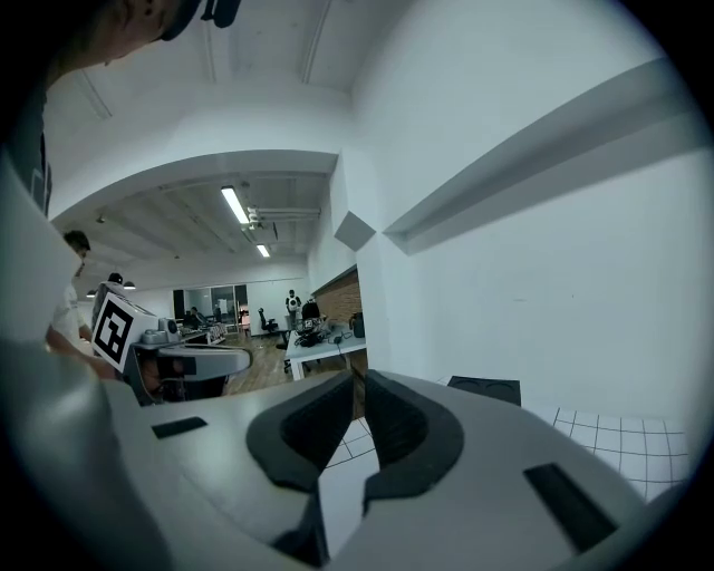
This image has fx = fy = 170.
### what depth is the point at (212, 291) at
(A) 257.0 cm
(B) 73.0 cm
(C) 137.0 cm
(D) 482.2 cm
D

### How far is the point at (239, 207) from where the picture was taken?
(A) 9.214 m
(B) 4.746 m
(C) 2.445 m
C

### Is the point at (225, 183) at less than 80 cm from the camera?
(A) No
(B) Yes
A

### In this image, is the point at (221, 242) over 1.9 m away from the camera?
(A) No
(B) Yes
B

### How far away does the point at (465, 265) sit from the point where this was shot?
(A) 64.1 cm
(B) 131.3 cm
A

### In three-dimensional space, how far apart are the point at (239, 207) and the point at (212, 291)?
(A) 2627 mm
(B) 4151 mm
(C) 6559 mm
B

